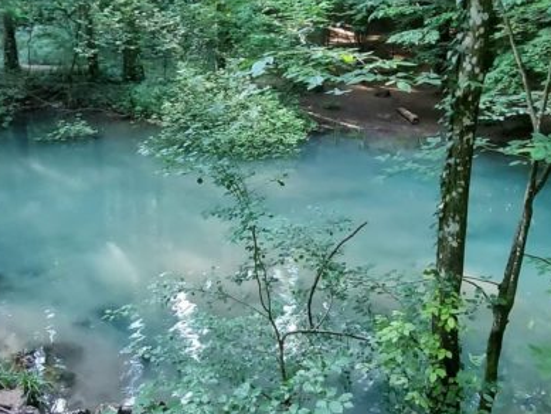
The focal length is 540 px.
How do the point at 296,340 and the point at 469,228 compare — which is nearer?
the point at 296,340

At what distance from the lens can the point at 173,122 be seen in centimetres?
449

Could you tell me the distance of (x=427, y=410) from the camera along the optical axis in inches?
141

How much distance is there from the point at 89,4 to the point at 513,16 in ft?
42.6

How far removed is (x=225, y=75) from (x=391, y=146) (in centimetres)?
930

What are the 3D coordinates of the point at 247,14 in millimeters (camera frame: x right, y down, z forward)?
(-687, -4445, 12196)

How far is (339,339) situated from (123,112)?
503 inches

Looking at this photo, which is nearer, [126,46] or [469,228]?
[469,228]

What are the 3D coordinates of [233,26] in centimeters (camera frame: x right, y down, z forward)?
(-112, -462, 1345)

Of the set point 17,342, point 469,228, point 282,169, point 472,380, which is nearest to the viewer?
point 472,380

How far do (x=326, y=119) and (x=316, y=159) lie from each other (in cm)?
280

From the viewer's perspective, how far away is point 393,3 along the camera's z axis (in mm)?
5944

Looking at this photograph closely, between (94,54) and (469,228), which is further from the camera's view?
(94,54)

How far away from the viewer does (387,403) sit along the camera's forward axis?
4.43 m

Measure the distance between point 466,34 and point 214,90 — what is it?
2.28 meters

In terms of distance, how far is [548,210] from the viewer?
10.3 m

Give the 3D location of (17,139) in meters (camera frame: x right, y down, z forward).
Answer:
(-6.99, -1.82, 13.97)

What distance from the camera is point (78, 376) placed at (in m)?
5.50

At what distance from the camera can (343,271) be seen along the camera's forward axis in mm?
4402

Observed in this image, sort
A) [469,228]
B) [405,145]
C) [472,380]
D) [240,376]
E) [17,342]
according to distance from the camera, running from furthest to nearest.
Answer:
[405,145] → [469,228] → [17,342] → [240,376] → [472,380]

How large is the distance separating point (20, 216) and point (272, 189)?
15.4 ft

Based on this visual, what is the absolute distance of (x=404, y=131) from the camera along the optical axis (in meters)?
14.6

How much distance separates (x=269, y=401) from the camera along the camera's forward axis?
303 cm
